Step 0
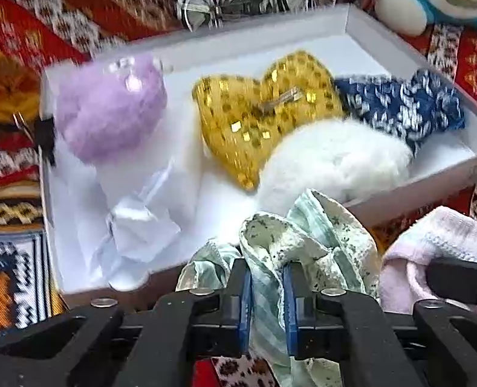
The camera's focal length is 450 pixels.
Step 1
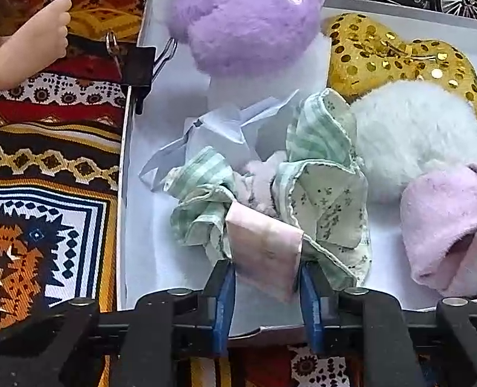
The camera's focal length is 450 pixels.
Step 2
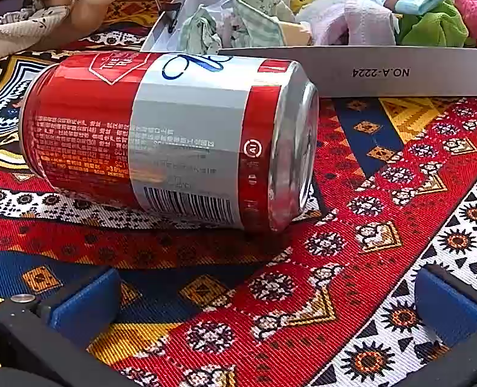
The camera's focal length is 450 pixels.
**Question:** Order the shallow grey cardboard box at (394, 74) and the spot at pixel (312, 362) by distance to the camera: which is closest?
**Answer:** The spot at pixel (312, 362)

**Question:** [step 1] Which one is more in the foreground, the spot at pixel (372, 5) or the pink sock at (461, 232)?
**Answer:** The pink sock at (461, 232)

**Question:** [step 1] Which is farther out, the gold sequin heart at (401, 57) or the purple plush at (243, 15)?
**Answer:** The gold sequin heart

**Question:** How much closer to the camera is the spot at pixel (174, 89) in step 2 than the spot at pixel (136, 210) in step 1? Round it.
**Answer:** 3 centimetres

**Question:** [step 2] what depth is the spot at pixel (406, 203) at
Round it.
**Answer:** About 19 centimetres

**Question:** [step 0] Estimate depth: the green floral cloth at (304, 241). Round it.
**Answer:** About 15 centimetres

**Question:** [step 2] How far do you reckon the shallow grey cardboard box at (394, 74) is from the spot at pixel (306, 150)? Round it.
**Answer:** About 14 centimetres

